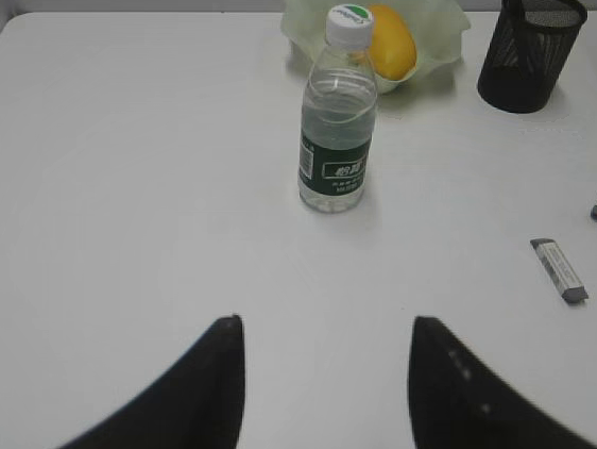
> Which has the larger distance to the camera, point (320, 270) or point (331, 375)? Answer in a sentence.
Of point (320, 270) and point (331, 375), the more distant from the viewpoint is point (320, 270).
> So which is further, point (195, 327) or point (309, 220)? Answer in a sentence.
Of point (195, 327) and point (309, 220), the more remote from the camera is point (309, 220).
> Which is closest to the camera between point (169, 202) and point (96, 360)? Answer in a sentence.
Comparing how far point (169, 202) and point (96, 360) are from the camera, the nearer is point (96, 360).
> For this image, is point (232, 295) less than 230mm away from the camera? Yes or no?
No
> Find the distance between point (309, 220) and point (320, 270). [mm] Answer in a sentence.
Going straight from point (309, 220) to point (320, 270) covers 53mm.
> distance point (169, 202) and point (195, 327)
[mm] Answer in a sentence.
The distance from point (169, 202) to point (195, 327) is 127mm.
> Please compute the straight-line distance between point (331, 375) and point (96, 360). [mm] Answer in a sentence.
Point (96, 360) lies at a distance from point (331, 375) of about 163mm.
